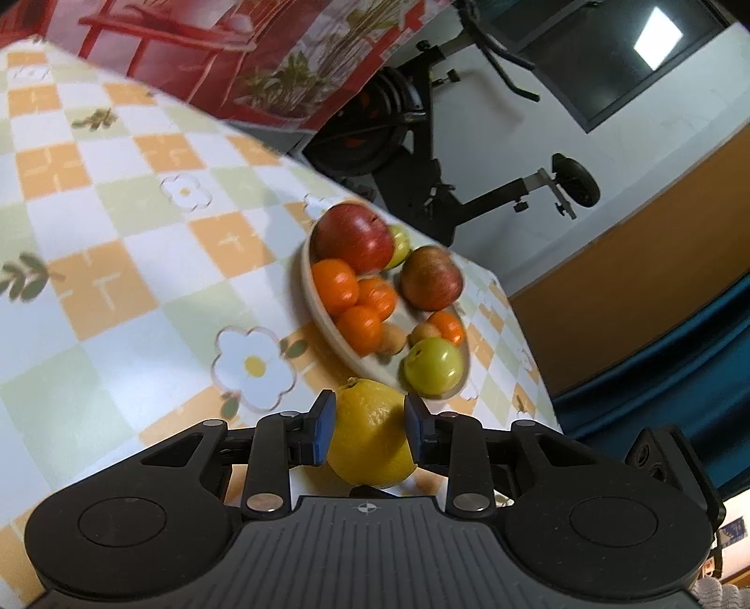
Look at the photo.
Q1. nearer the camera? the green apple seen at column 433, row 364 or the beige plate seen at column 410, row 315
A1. The green apple.

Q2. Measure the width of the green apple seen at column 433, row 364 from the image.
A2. Approximately 4.6 cm.

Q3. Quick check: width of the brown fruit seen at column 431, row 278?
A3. Approximately 5.9 cm.

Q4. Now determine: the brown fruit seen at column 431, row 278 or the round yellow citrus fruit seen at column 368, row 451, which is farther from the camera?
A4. The brown fruit.

